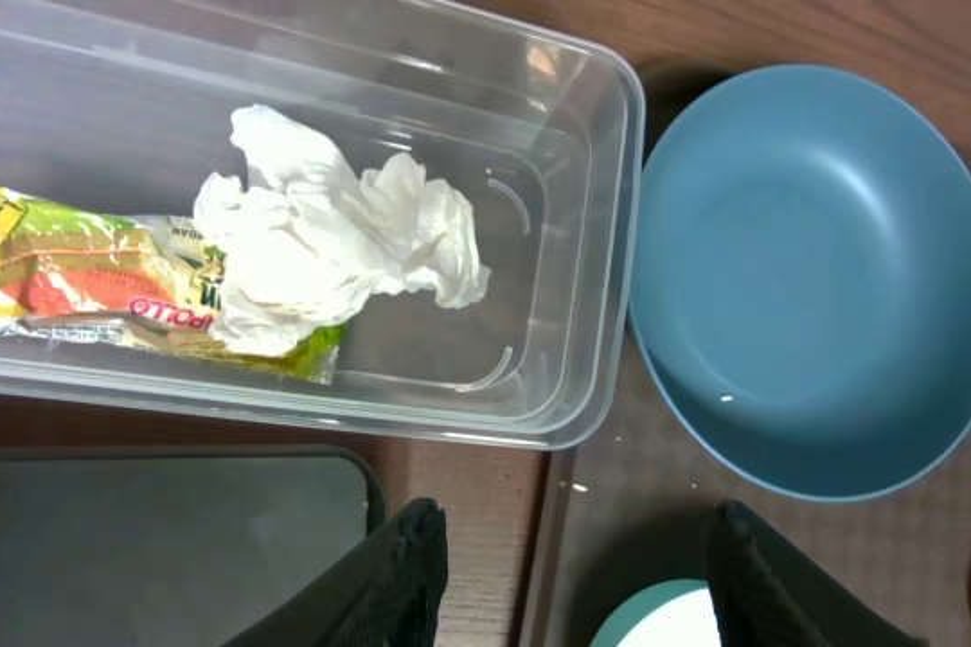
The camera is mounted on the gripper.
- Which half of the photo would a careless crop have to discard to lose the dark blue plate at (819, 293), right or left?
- right
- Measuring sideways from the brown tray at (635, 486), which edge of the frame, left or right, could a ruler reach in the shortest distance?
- right
